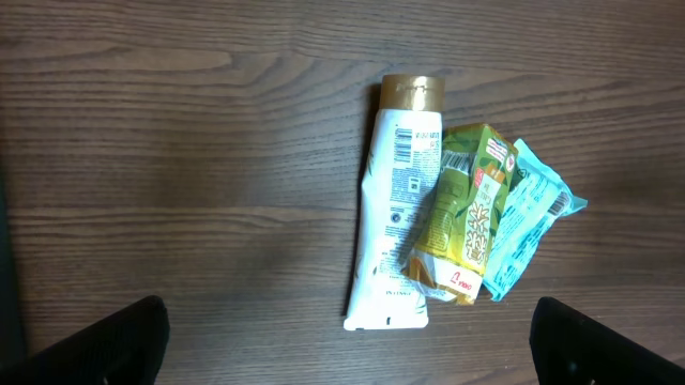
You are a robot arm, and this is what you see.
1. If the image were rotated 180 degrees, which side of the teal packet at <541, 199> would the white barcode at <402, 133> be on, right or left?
Right.
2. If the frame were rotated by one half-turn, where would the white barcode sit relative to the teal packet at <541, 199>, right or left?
Right.
